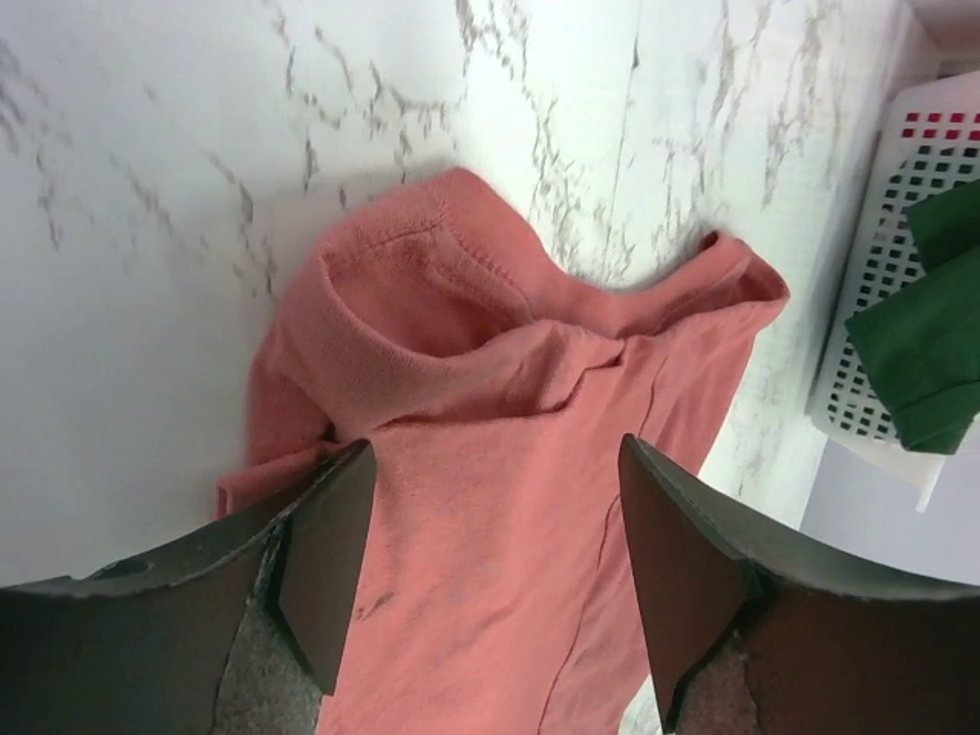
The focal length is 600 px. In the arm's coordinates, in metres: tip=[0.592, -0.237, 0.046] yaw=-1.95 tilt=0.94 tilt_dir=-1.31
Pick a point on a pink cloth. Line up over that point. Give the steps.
Pink cloth: at (431, 336)
Going straight down, the gripper lands at: (453, 427)
Offset right in the image ~ -0.001 m
Offset up in the image ~ 0.024 m
Image right, in the arm's axes = (cos(yaw), sin(yaw)) = (cos(-1.95), sin(-1.95)) = (-0.370, -0.929)
Image up, in the arm's axes = (-sin(yaw), cos(yaw)) = (0.929, -0.370)
Move = offset right * image right + offset up * image up = -0.001 * (-0.370, -0.929) + 0.024 * (0.929, -0.370) = (0.023, -0.008) m
Target = tip + move = (0.592, -0.237) + (0.023, -0.008) = (0.615, -0.245) m
Length of the move = sqrt(0.023**2 + (-0.008)**2) = 0.024 m
Lined up to begin with (within 0.02 m)? 0.024 >= 0.02, so no
